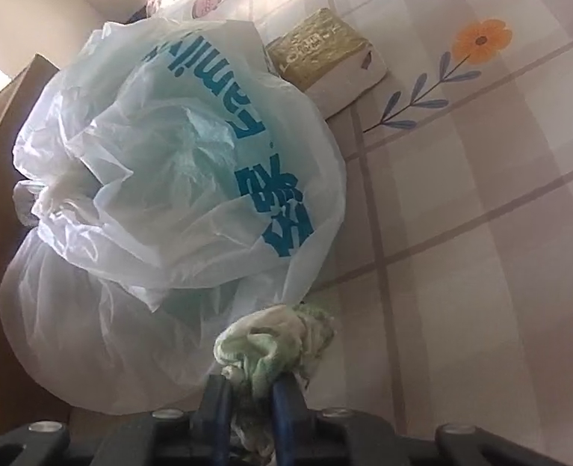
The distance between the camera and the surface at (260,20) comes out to 48 cm.
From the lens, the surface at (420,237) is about 26 cm away.
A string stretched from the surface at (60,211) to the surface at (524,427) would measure 21 cm.
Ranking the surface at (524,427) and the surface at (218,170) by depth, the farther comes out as the surface at (218,170).
